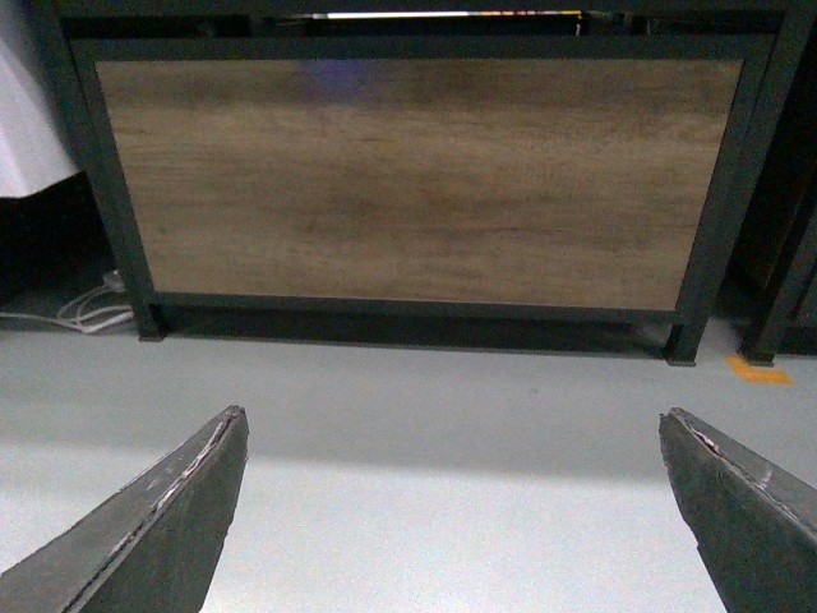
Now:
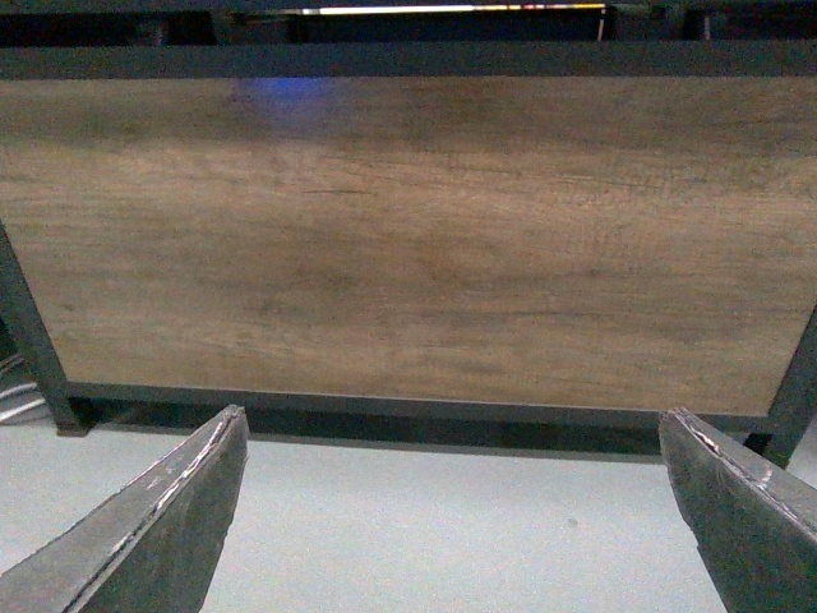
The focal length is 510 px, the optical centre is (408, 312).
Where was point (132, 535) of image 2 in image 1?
on the gripper
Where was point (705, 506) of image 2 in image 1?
on the gripper
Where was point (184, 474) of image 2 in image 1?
on the gripper
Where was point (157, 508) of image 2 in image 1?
on the gripper
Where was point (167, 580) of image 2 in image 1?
on the gripper
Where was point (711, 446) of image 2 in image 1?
on the gripper
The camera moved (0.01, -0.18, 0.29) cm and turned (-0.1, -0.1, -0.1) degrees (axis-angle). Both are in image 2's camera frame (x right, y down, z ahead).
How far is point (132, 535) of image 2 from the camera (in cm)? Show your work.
Same point in image 1: it moves with the camera, so can't triangulate
Depth by eye ≈ 6.7 cm
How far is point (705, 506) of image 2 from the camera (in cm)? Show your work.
Same point in image 1: it moves with the camera, so can't triangulate
Depth by eye ≈ 8.6 cm
